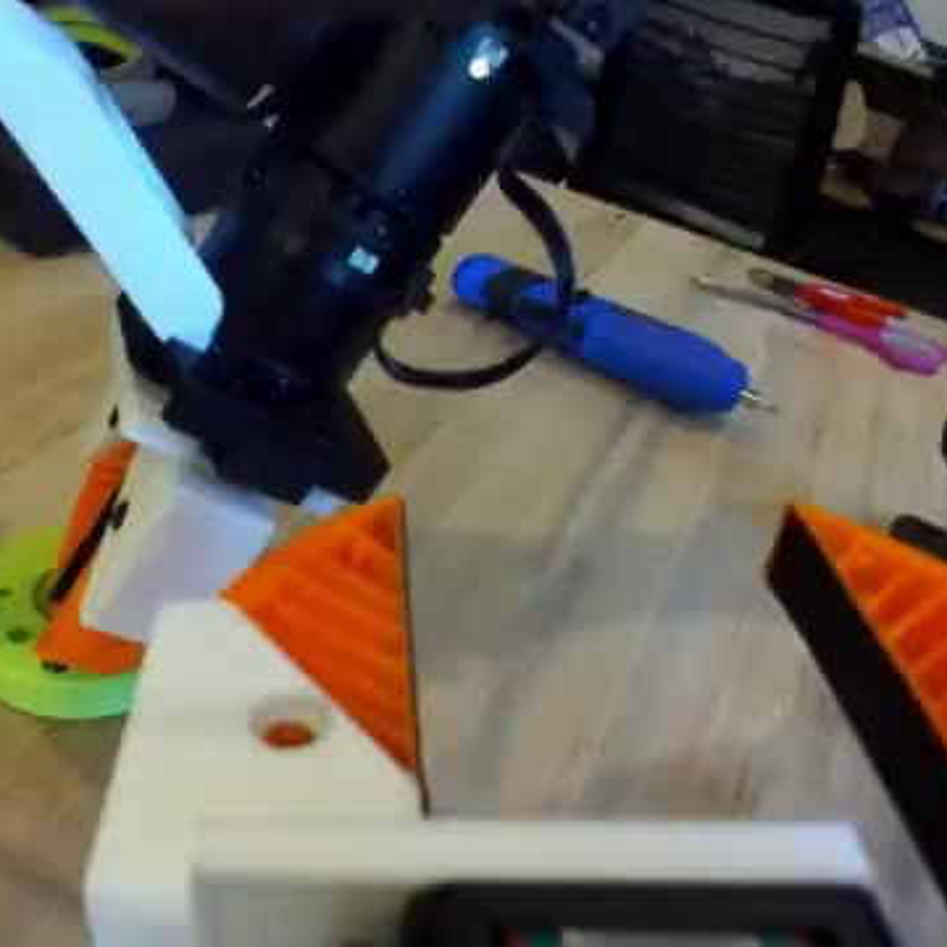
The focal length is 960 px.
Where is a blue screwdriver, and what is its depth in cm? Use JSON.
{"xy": [669, 364], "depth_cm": 59.1}
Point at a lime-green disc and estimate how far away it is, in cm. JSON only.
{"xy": [1, 590], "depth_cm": 35.4}
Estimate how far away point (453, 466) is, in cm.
51.1
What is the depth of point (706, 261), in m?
0.856
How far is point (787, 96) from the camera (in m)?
1.580
